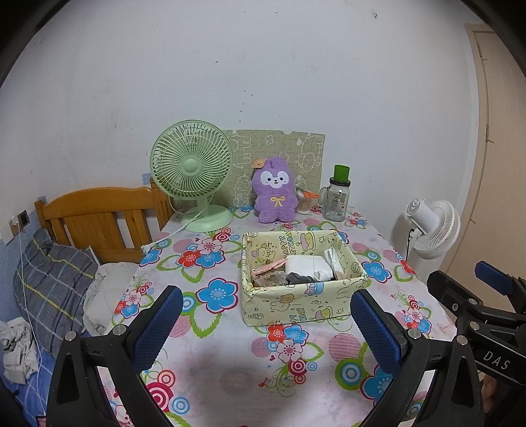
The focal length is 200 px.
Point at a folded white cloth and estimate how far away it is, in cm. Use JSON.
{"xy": [309, 267], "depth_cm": 36.2}
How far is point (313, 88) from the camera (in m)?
0.559
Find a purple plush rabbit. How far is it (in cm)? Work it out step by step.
Location: (274, 194)
Edges: (255, 193), (296, 187)
Size in the image = √((296 − 255)² + (193 − 187)²) = 41 px
Real size ≈ 13.5 cm
Depth = focal length × real size / size in the image = 200 × 13.5 / 41 = 65.9 cm
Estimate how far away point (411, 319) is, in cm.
29.6
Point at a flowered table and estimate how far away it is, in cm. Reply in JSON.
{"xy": [230, 371], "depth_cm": 23.7}
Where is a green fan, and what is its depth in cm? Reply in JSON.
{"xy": [192, 171], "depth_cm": 45.2}
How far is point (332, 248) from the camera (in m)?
0.367
